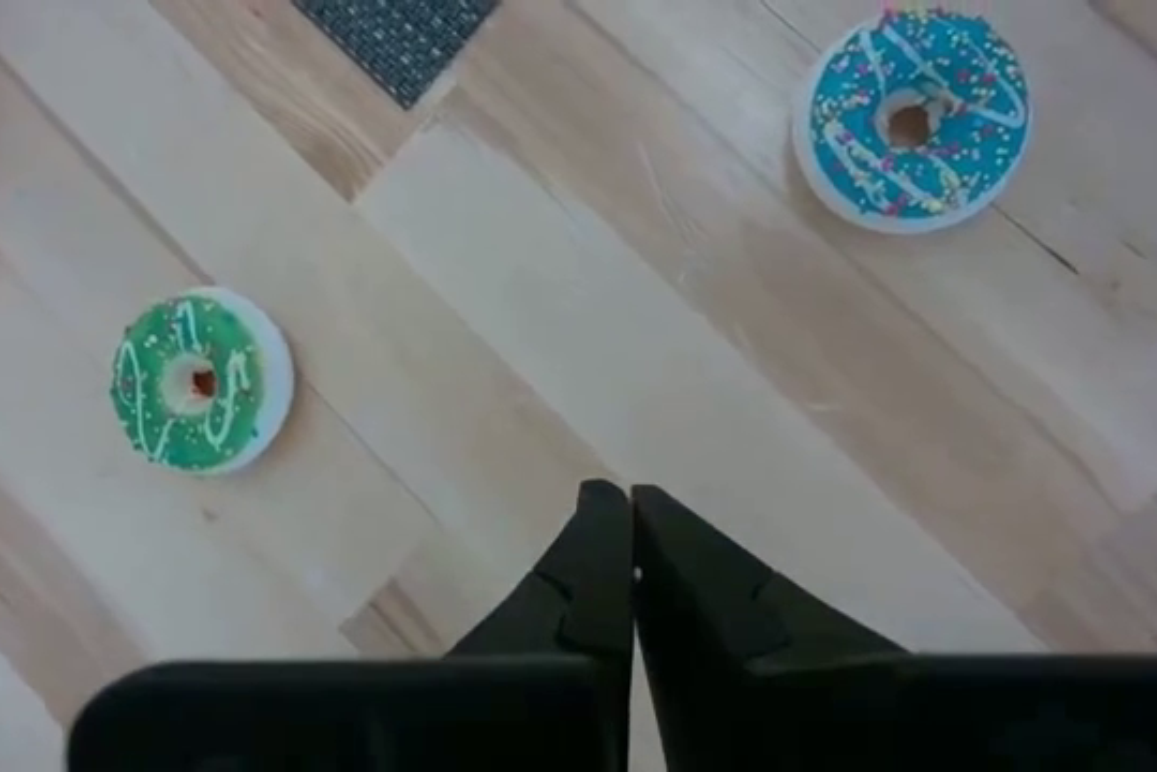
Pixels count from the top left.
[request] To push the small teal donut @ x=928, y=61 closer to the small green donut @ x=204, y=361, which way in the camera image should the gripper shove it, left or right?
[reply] left
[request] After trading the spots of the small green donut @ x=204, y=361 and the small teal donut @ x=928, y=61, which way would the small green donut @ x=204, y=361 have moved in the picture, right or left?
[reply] right
